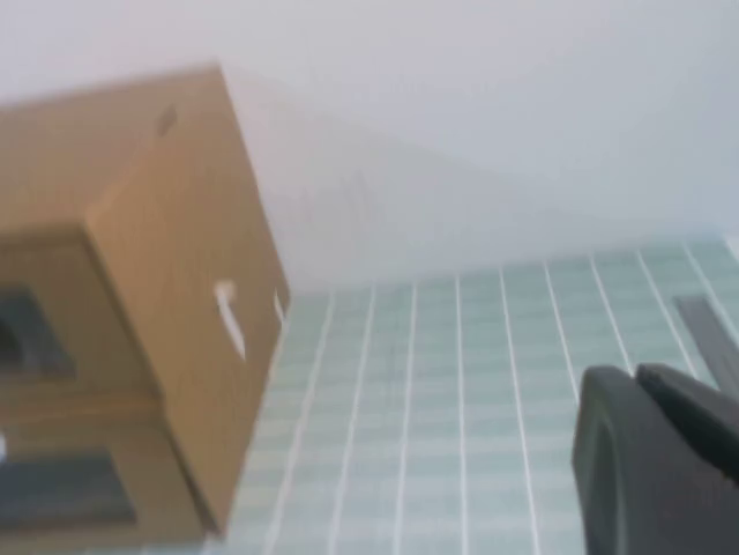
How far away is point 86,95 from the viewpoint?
67.2 cm

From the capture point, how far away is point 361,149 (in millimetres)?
710

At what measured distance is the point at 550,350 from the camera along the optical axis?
645mm

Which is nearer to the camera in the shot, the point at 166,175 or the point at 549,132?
the point at 166,175

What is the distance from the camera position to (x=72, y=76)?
0.683 m

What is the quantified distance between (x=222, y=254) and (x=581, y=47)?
376mm

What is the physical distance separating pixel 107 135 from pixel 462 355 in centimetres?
36.5

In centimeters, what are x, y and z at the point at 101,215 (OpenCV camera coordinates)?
(-15.2, -4.1, 41.1)

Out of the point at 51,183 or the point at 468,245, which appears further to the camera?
the point at 468,245

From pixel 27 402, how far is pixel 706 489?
466 mm

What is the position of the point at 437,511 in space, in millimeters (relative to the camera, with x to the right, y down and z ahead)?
(56, 165, 512)

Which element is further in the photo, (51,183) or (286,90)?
(286,90)

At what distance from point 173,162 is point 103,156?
0.055 m

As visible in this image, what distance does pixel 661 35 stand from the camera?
0.635m

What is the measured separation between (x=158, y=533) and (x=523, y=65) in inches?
20.12

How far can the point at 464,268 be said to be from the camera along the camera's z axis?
2.579ft

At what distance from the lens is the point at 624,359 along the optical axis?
61.6 cm

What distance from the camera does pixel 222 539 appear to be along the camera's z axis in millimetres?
530

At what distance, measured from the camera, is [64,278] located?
1.339 feet

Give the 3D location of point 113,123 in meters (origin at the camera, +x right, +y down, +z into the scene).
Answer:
(-0.197, -0.130, 0.561)

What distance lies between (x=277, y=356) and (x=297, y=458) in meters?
0.157
